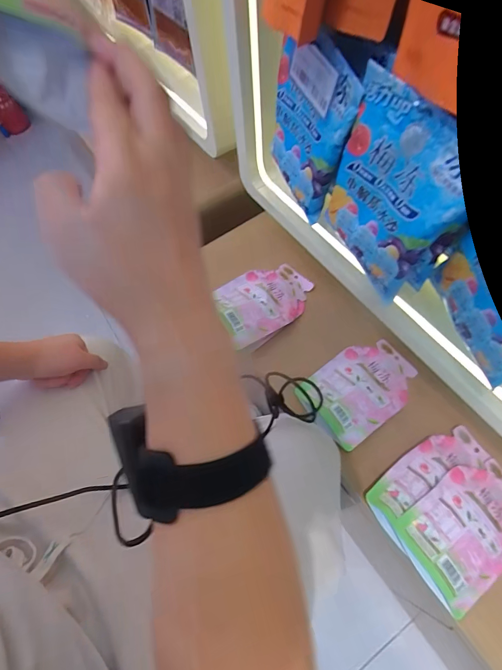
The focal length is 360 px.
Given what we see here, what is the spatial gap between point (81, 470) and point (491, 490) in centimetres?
56.1

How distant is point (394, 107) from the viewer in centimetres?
36.2

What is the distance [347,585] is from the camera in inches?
31.01

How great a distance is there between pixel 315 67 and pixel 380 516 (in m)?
0.574

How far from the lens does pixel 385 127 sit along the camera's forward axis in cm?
37.5

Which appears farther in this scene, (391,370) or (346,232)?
(391,370)

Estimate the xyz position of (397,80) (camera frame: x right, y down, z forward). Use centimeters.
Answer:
(14.1, -24.5, 34.3)

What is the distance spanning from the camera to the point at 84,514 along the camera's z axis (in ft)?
1.238

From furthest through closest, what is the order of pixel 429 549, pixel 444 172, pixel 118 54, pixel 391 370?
pixel 391 370 > pixel 429 549 > pixel 444 172 > pixel 118 54

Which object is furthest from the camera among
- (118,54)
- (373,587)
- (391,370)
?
(373,587)

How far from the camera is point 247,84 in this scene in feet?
1.809

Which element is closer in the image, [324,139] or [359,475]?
[324,139]

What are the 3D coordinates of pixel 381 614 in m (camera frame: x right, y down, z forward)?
(0.281, 0.602, 0.766)

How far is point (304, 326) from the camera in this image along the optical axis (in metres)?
0.678

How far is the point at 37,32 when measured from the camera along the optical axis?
17.8 centimetres

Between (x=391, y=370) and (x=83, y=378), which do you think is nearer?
(x=83, y=378)

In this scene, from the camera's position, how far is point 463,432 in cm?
54.1

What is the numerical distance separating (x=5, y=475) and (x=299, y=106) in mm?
584

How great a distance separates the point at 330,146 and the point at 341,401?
14.25 inches

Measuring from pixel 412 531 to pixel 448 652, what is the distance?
49.5 cm

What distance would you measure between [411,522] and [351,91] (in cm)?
53.0

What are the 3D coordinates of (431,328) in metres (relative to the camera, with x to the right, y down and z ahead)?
(0.253, -0.009, 0.501)

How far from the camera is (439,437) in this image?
53.8cm
